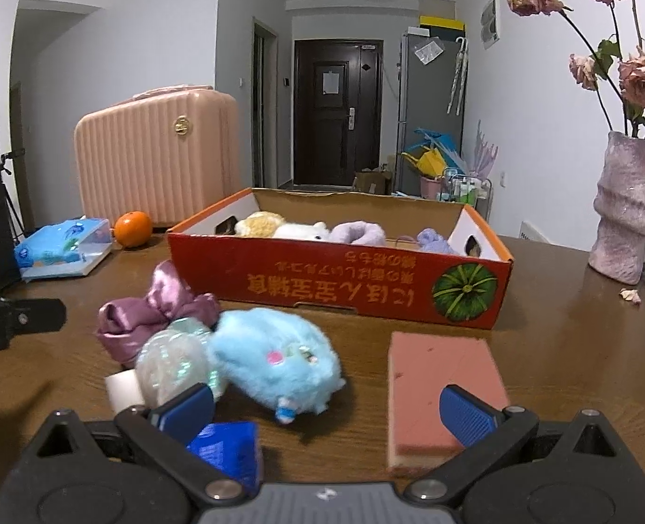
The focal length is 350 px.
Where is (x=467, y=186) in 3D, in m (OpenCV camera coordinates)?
(0.785, -0.428, 1.770)

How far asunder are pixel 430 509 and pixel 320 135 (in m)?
4.886

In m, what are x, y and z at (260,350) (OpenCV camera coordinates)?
(-0.034, 0.048, 0.187)

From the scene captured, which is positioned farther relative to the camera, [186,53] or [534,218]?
[186,53]

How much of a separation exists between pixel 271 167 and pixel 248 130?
643mm

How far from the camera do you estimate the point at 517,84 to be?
1.389 meters

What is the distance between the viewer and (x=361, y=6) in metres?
3.581

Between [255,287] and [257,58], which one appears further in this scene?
[257,58]

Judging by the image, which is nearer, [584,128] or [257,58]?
[584,128]

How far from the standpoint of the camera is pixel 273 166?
3.919 metres

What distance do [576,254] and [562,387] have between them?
42.6cm

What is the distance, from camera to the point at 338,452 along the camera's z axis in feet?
0.586

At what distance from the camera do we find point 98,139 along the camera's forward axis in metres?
0.499

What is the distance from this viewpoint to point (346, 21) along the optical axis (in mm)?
3831

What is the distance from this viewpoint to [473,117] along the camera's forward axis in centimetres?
229.4

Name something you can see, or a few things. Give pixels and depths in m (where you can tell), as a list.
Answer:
- purple satin scrunchie [158, 308]: 0.249 m
- pink sponge [440, 388]
- small blue block [229, 450]: 0.150 m
- red cardboard box [337, 280]: 0.306 m
- iridescent soft ball [172, 365]: 0.179 m
- blue fluffy plush [276, 360]: 0.186 m

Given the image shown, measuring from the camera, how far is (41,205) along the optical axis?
3.118 metres

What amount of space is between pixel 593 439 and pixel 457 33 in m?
3.296
